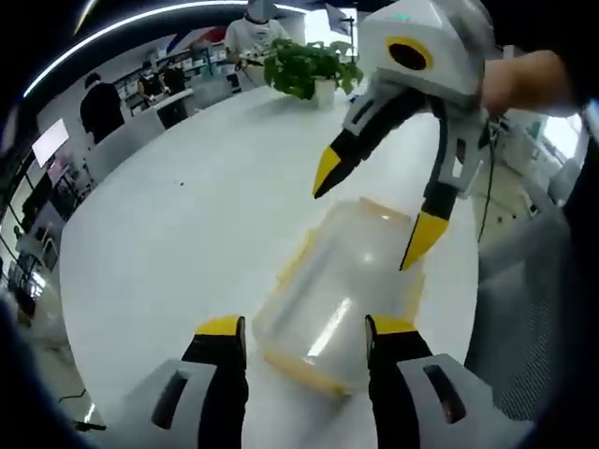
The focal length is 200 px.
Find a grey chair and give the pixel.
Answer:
(529,309)

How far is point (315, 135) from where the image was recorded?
1.605 ft

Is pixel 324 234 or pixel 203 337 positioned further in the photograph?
pixel 324 234

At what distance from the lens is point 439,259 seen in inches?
9.40

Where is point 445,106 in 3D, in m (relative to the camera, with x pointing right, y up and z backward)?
(0.098, 0.083, -0.095)

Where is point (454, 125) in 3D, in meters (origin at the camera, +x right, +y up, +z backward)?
(0.102, 0.067, -0.094)

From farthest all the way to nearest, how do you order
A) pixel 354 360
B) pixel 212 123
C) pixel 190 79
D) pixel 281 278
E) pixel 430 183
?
1. pixel 190 79
2. pixel 212 123
3. pixel 281 278
4. pixel 354 360
5. pixel 430 183

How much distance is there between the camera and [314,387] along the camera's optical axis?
0.498ft

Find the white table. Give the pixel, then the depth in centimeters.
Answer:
(188, 215), 31.9 centimeters

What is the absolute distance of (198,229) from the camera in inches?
11.64

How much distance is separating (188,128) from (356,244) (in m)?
0.81

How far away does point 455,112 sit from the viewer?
0.09 m

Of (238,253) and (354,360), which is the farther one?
(238,253)

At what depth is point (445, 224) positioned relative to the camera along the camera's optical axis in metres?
0.11

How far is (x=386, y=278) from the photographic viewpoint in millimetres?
230

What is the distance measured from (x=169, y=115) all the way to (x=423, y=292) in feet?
12.36

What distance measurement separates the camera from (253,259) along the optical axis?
25.7 centimetres

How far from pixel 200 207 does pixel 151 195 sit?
0.648 feet

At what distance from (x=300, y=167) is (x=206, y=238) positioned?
225mm

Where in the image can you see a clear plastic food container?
(343,281)

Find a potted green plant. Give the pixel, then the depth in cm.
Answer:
(304, 67), 51.3 cm
